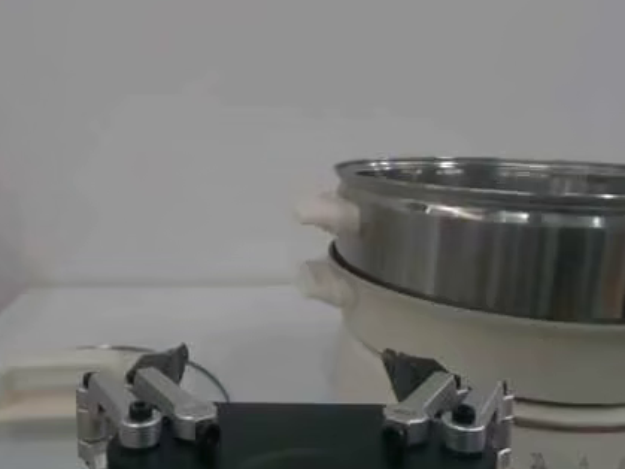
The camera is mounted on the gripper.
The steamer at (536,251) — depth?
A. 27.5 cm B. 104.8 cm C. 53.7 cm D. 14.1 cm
A
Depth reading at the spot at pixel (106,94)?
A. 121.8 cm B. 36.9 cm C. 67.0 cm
C
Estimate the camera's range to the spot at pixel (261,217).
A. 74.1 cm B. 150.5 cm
A
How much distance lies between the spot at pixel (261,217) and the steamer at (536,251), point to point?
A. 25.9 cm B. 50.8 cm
B
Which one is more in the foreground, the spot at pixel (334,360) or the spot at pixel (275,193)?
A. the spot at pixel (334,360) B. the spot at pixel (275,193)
A
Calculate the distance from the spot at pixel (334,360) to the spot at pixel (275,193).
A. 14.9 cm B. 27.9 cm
B
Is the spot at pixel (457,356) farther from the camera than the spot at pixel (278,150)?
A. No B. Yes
A
